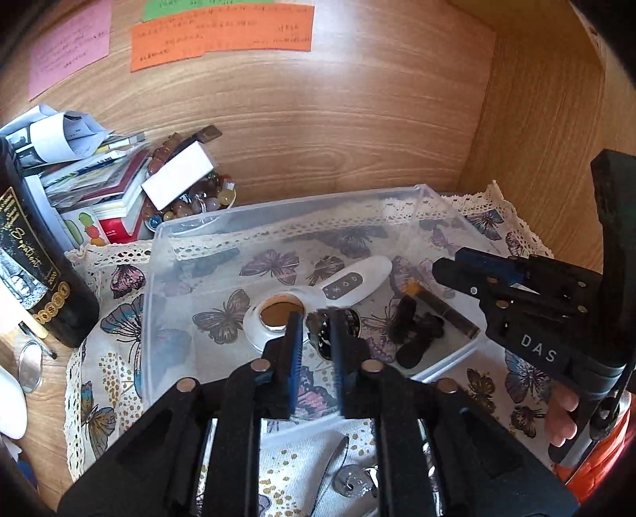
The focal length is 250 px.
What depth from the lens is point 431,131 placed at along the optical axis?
0.321 metres

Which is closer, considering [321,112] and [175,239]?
[175,239]

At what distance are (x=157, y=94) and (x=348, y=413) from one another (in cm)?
31.9

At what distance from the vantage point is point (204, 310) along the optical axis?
0.623 feet

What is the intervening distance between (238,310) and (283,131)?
0.701 ft

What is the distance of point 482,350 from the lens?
0.584 ft

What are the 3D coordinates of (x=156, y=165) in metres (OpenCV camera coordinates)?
(-0.150, -0.085, 0.179)

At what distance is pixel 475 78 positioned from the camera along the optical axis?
25.8 centimetres

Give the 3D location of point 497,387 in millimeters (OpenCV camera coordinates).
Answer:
(160, 116, 151)

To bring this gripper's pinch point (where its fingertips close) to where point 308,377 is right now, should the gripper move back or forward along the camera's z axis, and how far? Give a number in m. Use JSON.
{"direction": "forward", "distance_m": 0.030}

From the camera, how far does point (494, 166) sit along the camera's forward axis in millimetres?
316

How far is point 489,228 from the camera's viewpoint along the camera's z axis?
1.037 ft

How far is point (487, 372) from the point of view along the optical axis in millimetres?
162

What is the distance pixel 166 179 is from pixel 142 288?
10.6 centimetres

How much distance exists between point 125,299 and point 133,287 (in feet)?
0.049

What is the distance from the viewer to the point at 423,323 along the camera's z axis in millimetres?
189

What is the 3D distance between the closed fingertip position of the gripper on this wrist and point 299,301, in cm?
3.5

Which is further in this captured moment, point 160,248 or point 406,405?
point 160,248

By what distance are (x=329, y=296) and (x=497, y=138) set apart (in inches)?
15.28

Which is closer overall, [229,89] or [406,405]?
[406,405]

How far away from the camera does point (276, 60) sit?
0.669ft

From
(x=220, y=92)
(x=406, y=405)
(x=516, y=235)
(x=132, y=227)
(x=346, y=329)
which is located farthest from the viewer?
(x=516, y=235)

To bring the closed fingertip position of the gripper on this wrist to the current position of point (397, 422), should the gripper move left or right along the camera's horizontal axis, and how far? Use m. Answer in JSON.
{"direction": "right", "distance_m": 0.021}

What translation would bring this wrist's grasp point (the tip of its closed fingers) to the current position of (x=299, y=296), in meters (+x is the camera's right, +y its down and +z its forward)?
(-0.012, -0.008, 0.036)

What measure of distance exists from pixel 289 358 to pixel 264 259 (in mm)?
164

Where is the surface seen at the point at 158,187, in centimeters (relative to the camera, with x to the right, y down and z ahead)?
(-15.3, -6.6, 19.2)

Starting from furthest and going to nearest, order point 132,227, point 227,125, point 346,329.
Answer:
point 227,125 → point 132,227 → point 346,329
